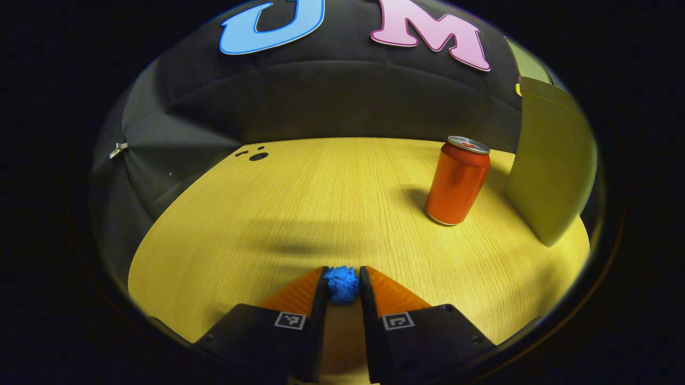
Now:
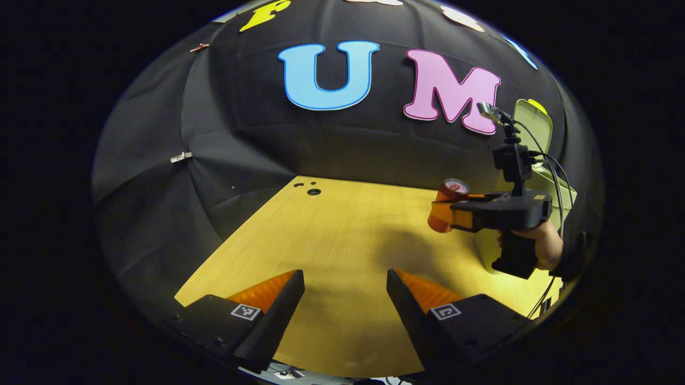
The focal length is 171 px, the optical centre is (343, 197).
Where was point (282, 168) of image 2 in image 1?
[224, 138]
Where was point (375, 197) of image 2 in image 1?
[348, 153]
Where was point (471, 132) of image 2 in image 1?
[463, 65]
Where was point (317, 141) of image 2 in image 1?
[258, 90]
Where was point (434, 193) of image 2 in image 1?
[434, 144]
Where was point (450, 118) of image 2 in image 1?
[435, 47]
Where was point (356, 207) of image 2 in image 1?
[318, 168]
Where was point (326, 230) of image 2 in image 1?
[263, 208]
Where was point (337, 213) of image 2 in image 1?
[288, 179]
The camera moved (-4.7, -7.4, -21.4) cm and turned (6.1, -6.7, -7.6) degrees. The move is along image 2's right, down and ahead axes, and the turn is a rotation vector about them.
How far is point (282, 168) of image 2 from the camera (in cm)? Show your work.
Same point in image 1: (224, 138)
Lens distortion: too large to triangulate
Estimated depth ≈ 71.2 cm
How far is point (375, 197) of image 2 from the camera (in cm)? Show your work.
Same point in image 1: (348, 153)
Lens distortion: too large to triangulate
Estimated depth ≈ 62.8 cm
